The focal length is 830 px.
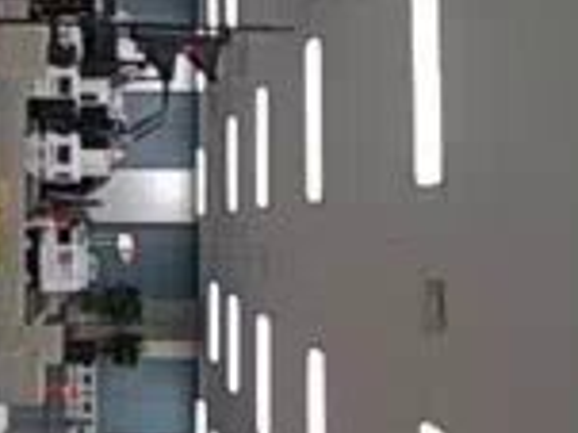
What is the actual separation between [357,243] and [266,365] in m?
3.27

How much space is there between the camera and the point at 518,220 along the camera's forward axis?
3468 millimetres

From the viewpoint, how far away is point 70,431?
550.72 inches

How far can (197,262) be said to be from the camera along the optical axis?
14861 millimetres

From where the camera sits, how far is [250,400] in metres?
9.28

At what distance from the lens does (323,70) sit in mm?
6408

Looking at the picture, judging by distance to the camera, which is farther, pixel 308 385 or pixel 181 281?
pixel 181 281

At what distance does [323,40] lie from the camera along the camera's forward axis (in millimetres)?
6394

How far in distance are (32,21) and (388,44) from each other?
10.480 ft

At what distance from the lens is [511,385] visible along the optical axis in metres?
3.53

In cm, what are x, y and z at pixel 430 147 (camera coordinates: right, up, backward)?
(65.4, 34.2, -428.1)

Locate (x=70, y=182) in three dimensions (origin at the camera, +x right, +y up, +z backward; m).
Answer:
(-2.478, 0.386, -9.201)

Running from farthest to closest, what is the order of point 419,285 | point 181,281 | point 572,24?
1. point 181,281
2. point 419,285
3. point 572,24

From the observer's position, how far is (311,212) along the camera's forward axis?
6.79m

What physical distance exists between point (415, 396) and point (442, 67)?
168.1cm

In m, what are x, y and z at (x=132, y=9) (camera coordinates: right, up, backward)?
(-2.685, 3.559, -13.927)

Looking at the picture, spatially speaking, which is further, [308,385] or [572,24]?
[308,385]

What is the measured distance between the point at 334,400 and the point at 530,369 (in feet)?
9.20

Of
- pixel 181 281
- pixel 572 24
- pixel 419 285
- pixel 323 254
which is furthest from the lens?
pixel 181 281

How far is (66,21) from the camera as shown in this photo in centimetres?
810.9

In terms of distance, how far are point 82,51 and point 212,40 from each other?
3434 millimetres

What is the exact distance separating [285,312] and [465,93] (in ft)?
13.72
